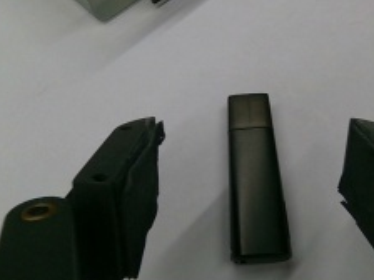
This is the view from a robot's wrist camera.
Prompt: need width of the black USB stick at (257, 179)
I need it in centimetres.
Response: Something like 1.7 cm.

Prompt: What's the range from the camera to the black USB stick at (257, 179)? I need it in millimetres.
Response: Depth: 120 mm.

